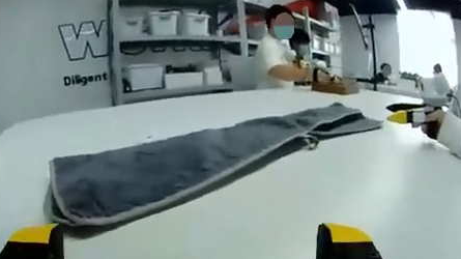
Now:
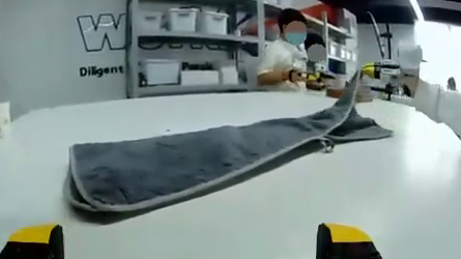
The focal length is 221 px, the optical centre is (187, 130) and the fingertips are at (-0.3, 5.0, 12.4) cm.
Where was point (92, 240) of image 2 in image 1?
[77, 253]
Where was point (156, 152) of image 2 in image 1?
[136, 161]
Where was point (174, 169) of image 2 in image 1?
[153, 178]
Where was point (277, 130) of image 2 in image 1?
[260, 129]
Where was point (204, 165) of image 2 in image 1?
[184, 171]
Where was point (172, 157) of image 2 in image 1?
[152, 166]
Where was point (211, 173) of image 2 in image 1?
[191, 179]
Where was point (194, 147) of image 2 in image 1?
[174, 153]
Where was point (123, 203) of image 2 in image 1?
[101, 216]
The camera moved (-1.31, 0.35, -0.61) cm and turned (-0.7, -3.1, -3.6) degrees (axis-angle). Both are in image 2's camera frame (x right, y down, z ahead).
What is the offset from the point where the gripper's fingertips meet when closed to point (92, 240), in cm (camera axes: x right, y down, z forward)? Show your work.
In image 1: (77, 253)
Lens distortion: too large to triangulate
Depth ≈ 14.8 cm
Right of the camera ≈ -7.6 cm
Down from the camera ≈ 8.8 cm
From the fingertips = (right, down, depth) − fingertips = (-7.6, 8.8, 14.8) − (-0.3, 5.0, 12.4) = (-7.3, 3.8, 2.4) cm
Between the fingers? no
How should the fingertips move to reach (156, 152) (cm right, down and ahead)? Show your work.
In image 1: (136, 161)
Lens distortion: too large to triangulate
Depth ≈ 27.4 cm
Right of the camera = (x − centre x) × depth / focal length = (156 − 187) × 27.4 / 221 = -3.8 cm
Down from the camera = (y − centre y) × depth / focal length = (152 − 130) × 27.4 / 221 = 2.7 cm
From the fingertips = (right, down, depth) − fingertips = (-3.8, 2.7, 27.4) − (-0.3, 5.0, 12.4) = (-3.5, -2.3, 15.0) cm
Between the fingers? no
